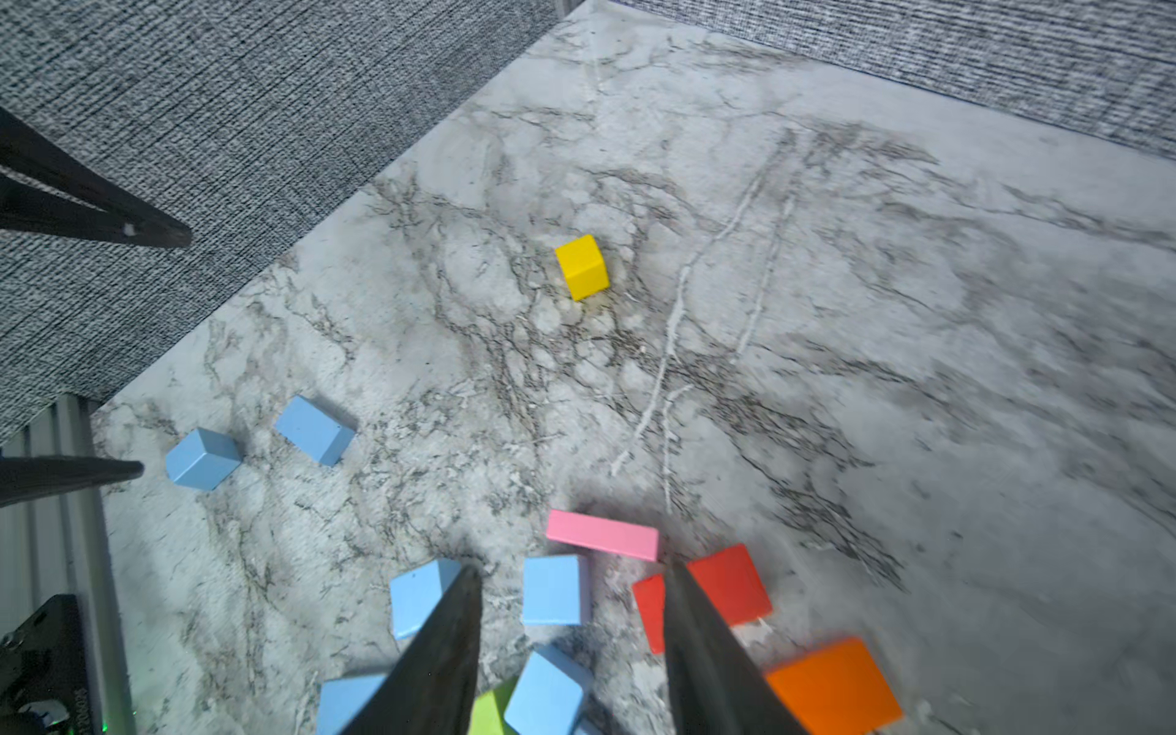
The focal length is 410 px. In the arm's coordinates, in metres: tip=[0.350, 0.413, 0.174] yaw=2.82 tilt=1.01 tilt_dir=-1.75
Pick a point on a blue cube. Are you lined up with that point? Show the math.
Blue cube: pixel (554, 588)
Going straight down, the gripper lands at: (637, 606)
Error right in the picture ≈ -0.040 m
Error up in the picture ≈ 0.007 m
Picture right, in the arm's axes = (cos(yaw), sin(yaw)) = (cos(2.82), sin(2.82)) = (-0.949, 0.316)
Picture up, in the arm's axes = (-sin(yaw), cos(yaw)) = (-0.316, -0.949)
Move = error right × picture right + error up × picture up = -0.040 × (-0.949, 0.316) + 0.007 × (-0.316, -0.949) = (0.036, -0.019) m
New position = tip + move = (0.350, 0.413) + (0.036, -0.019) = (0.386, 0.394) m
Distance to move = √(0.036² + (-0.019)²) = 0.041 m
Lined up (within 0.02 m)? 0.041 ≥ 0.02, so no
